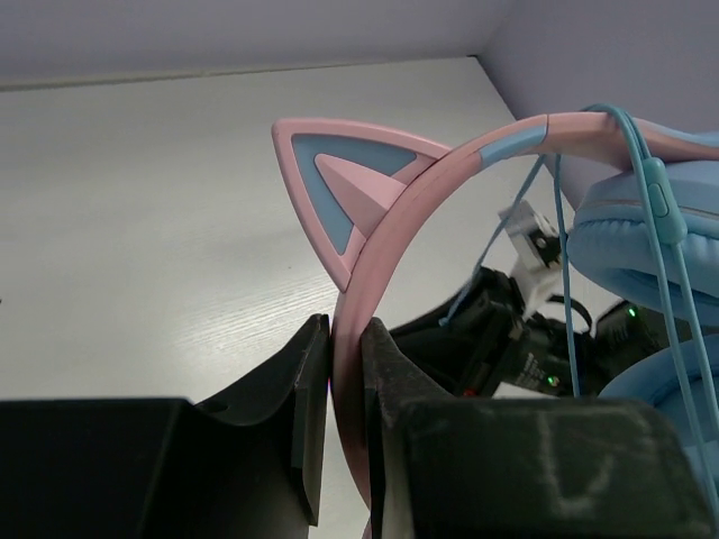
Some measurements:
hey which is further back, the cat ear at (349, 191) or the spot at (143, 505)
The cat ear at (349, 191)
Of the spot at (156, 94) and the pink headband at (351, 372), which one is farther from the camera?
The spot at (156, 94)
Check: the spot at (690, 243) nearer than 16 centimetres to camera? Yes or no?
Yes
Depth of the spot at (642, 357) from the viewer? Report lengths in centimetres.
27.9 centimetres
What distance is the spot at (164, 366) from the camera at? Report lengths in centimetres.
44.1 centimetres
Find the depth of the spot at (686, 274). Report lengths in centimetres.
12.5 centimetres
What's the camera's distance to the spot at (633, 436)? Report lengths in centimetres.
3.2 centimetres
